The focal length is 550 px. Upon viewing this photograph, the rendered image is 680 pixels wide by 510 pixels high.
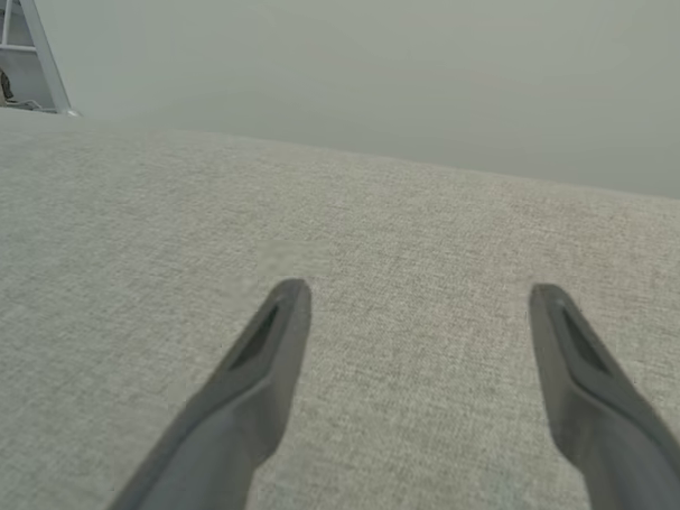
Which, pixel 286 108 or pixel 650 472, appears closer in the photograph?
pixel 650 472

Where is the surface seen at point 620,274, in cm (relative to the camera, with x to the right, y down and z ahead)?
(10.3, 0.7, 19.3)

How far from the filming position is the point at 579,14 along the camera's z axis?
394 millimetres

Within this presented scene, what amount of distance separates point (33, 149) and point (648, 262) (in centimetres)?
33.1

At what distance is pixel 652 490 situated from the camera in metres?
0.063

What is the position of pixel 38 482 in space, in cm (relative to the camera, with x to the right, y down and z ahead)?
(-7.1, 5.4, 13.7)

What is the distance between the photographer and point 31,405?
6.20 inches

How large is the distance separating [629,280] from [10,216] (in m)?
0.257

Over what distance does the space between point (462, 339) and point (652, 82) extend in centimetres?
34.0

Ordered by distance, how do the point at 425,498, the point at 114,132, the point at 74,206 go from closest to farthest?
the point at 425,498 < the point at 74,206 < the point at 114,132

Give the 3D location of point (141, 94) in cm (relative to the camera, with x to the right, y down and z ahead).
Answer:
(-24.4, -19.9, 70.7)

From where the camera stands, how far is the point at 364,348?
0.166 m

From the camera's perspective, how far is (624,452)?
2.73 inches

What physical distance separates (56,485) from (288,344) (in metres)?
0.080

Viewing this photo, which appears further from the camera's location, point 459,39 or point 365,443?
point 459,39

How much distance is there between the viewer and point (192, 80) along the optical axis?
0.647 metres

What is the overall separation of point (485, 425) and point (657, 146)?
374 millimetres

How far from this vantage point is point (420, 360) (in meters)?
0.160

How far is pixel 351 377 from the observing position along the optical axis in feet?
0.511

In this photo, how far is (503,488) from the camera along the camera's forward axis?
0.406 feet

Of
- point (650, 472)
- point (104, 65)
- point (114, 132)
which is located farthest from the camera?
point (104, 65)

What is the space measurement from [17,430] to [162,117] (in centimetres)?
61.1

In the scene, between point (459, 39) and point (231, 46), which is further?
point (231, 46)
